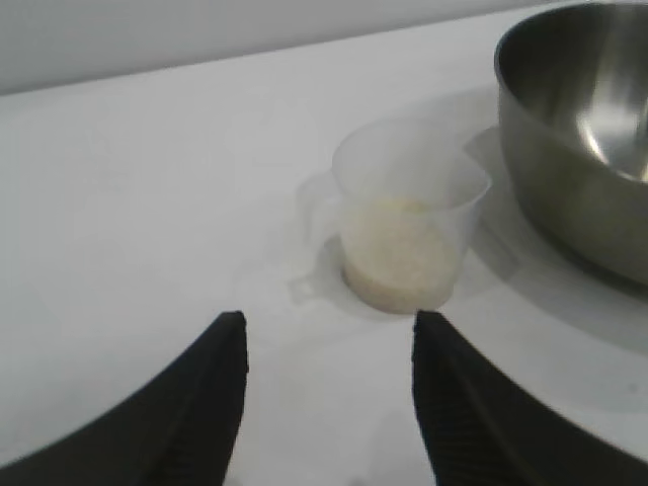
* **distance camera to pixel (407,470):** 207 millimetres
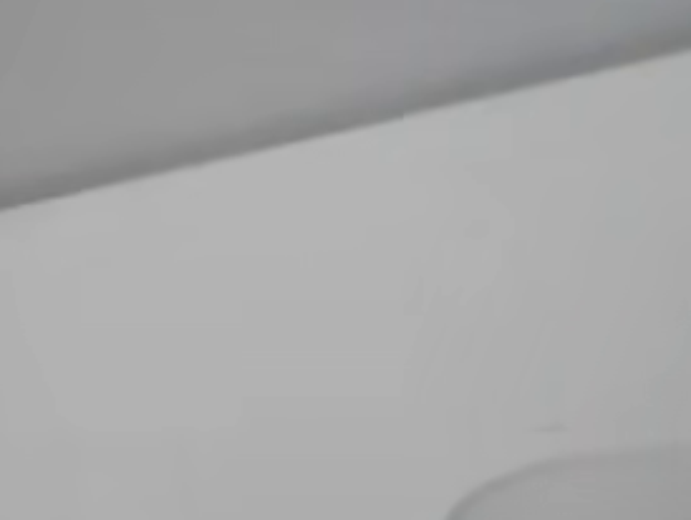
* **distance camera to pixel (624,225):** 321 millimetres
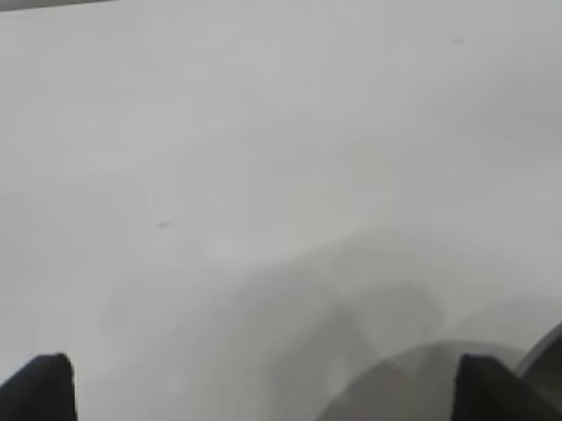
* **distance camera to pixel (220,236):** 312 millimetres
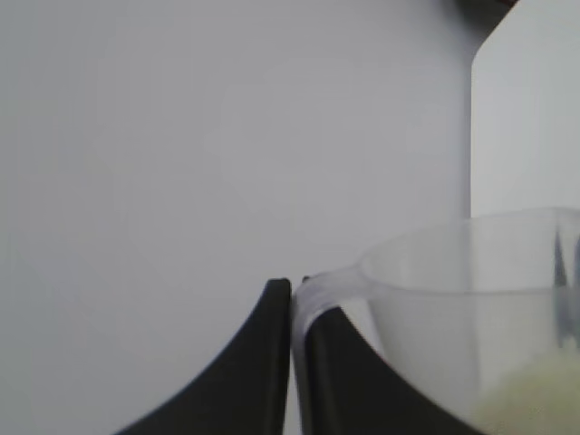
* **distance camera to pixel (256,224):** 535 millimetres
